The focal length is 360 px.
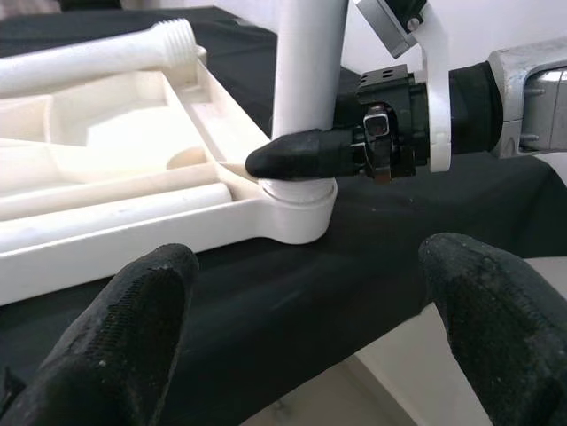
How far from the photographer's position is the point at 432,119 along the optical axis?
0.178m

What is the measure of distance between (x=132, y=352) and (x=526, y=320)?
69 millimetres

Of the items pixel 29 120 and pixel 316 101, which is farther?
pixel 29 120

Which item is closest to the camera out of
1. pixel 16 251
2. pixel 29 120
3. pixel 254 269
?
pixel 16 251

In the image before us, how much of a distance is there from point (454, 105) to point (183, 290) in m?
0.162

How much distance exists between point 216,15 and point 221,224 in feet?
2.526

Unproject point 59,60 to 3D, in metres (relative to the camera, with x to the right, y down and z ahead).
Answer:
(-0.220, -0.147, 0.343)

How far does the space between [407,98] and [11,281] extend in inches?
8.73

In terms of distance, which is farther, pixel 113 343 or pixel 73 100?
pixel 73 100

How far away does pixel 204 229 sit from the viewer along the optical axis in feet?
0.710

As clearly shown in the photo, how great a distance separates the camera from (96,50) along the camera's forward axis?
0.354 meters

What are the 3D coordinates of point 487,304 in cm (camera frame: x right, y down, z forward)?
(3.9, 1.8, 7.0)

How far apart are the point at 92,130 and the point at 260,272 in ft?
0.744

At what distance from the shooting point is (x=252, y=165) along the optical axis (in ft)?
0.698

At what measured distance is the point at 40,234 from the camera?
0.195 meters

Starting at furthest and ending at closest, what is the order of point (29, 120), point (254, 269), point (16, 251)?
point (29, 120)
point (254, 269)
point (16, 251)

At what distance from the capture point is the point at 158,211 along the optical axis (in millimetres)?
212

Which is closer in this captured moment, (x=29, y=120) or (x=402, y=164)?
(x=402, y=164)

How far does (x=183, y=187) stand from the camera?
0.243 meters

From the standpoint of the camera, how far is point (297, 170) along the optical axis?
0.200 m

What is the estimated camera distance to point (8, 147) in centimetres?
25.4

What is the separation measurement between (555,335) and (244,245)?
0.194 meters

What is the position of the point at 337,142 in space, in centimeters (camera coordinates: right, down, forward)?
(2.7, -3.7, 19.0)
